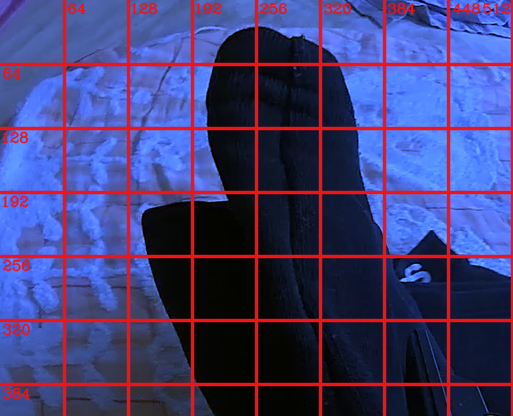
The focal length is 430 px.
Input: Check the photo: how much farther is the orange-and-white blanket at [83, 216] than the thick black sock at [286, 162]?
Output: 9.0 inches
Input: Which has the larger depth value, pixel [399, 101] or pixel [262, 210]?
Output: pixel [399, 101]
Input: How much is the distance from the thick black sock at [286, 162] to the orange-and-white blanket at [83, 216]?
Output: 10.6 inches
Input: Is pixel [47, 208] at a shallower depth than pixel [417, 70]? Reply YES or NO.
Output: YES
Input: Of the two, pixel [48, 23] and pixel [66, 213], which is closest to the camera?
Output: pixel [66, 213]
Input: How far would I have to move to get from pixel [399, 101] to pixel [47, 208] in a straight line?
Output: 14.2 inches
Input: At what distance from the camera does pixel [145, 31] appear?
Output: 20.6 inches
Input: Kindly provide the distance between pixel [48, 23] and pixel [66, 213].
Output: 15.8 inches
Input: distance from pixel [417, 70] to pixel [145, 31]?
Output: 14.1 inches
